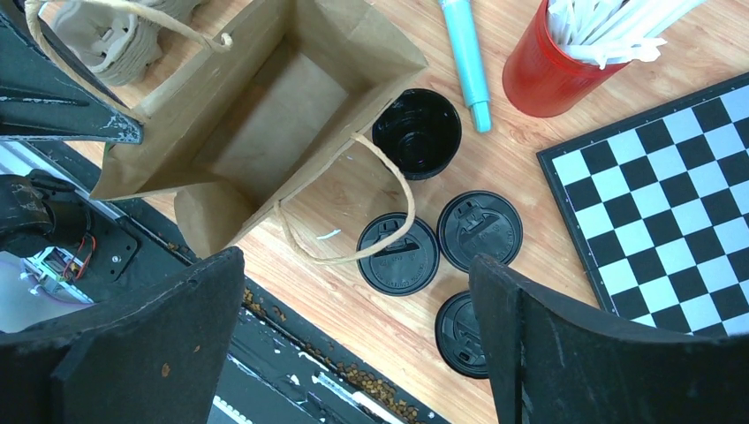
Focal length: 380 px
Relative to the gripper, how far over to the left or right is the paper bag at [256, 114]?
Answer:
Left: 14.1 centimeters
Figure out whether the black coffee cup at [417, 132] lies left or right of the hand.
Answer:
Right
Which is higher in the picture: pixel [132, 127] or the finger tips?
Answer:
Pixel [132, 127]
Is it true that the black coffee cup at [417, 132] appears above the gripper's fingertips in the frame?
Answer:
Yes
